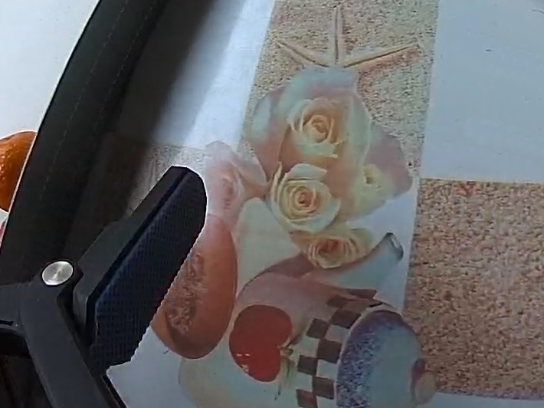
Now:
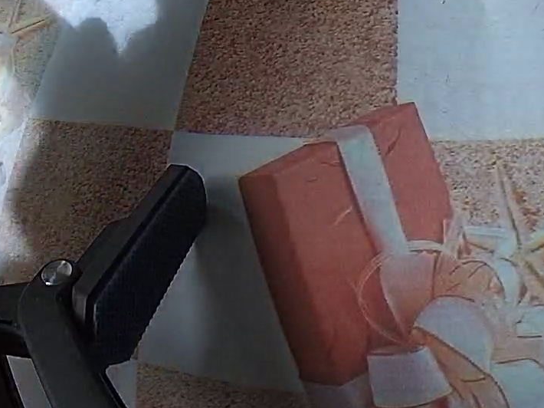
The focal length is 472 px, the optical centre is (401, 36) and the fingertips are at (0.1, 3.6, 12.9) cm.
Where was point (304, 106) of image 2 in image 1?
out of view
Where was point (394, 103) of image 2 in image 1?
out of view
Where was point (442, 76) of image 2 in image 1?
out of view
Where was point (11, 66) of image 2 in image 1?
[363, 111]
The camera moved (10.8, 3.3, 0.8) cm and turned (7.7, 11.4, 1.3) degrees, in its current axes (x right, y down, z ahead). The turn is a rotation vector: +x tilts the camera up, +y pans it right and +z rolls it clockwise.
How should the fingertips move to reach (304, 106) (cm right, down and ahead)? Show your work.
Same point in image 1: out of view, so can't triangulate
Estimated depth: about 12.6 cm
Right of the camera = (x - centre x) * depth / focal length = (304 - 401) * 12.6 / 472 = -2.6 cm
Down from the camera = (y - centre y) * depth / focal length = (106 - 36) * 12.6 / 472 = 1.9 cm
From the fingertips = (right, down, depth) - fingertips = (-2.6, 1.9, 12.6) - (0.1, 3.6, 12.9) = (-2.7, -1.7, -0.3) cm
If I closed now, would that point be between the fingertips? maybe
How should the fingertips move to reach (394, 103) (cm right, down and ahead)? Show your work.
Same point in image 1: out of view, so can't triangulate
Estimated depth: about 12.7 cm
Right of the camera = (x - centre x) * depth / focal length = (394 - 401) * 12.7 / 472 = -0.2 cm
Down from the camera = (y - centre y) * depth / focal length = (103 - 36) * 12.7 / 472 = 1.8 cm
From the fingertips = (right, down, depth) - fingertips = (-0.2, 1.8, 12.7) - (0.1, 3.6, 12.9) = (-0.3, -1.8, -0.2) cm
If I closed now, would that point be between the fingertips? no
